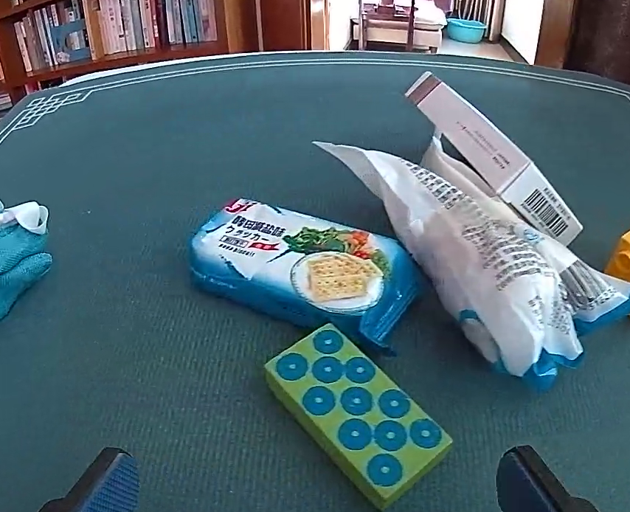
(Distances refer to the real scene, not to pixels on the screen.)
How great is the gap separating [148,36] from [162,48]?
0.190 ft

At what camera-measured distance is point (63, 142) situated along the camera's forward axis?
31.8cm

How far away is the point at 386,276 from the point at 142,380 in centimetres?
9.9

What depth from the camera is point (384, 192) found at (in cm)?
17.7

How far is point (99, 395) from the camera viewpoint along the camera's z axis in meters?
0.152

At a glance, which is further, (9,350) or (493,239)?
(9,350)

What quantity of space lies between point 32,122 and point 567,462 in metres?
0.476

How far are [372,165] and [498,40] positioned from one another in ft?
14.057

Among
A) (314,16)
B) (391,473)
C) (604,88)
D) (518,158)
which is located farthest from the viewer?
(314,16)

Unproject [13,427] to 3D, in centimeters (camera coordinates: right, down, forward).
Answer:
(-12.0, 6.3, 14.1)

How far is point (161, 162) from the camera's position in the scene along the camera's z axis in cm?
27.4

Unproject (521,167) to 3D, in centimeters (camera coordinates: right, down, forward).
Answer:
(8.0, -3.7, 16.4)

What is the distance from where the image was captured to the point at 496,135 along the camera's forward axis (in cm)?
18.0

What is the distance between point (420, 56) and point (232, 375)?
0.376m

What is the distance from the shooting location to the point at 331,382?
13.9 cm

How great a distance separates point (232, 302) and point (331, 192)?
0.088 meters

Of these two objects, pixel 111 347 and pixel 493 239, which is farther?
pixel 111 347

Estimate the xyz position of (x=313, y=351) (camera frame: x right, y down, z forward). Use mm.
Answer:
(-1, 31, 148)

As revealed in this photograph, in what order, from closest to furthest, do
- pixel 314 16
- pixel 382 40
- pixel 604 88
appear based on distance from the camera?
pixel 604 88 → pixel 314 16 → pixel 382 40

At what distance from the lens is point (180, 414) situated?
14.7 centimetres

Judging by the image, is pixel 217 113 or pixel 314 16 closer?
pixel 217 113

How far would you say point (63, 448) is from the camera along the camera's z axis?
0.444 feet

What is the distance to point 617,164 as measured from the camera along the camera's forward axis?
0.893ft
